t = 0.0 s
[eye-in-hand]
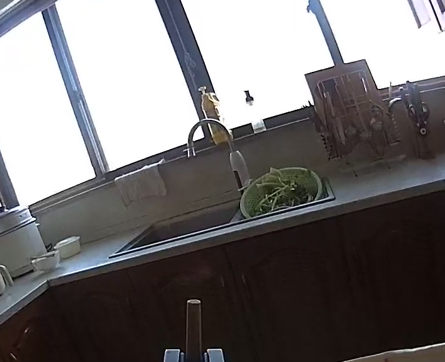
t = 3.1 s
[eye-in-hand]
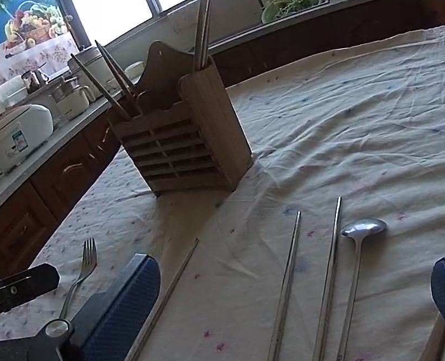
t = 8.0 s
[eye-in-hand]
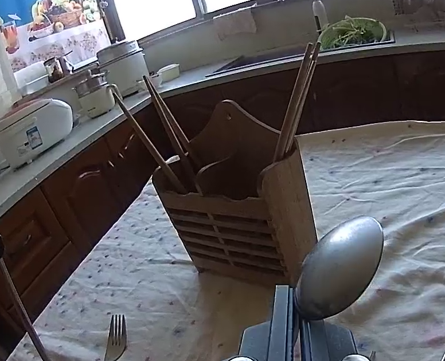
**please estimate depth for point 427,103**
112.7 centimetres

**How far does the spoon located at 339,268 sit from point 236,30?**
193.9 centimetres

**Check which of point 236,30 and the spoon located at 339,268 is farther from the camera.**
point 236,30

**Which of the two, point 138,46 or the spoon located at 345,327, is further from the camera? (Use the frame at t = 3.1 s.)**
point 138,46

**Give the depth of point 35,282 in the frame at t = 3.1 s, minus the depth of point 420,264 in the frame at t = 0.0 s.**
-87.3 centimetres

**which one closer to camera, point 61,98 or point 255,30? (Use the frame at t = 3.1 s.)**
point 255,30

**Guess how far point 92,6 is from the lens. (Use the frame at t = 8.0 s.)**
215.2 centimetres

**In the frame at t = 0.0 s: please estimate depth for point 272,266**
117.2 centimetres

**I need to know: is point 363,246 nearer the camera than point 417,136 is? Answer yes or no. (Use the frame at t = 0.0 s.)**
yes

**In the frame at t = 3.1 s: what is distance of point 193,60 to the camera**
38.2 centimetres

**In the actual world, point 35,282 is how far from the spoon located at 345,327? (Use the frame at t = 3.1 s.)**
20.1 centimetres

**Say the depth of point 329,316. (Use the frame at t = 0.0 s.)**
115.7 centimetres

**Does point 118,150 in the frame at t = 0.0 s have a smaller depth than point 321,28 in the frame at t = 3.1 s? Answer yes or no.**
no

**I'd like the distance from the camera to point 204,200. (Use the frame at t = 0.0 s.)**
174.1 centimetres

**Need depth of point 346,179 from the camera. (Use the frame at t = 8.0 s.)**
49.9 centimetres

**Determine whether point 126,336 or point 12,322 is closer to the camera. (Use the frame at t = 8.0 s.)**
point 126,336

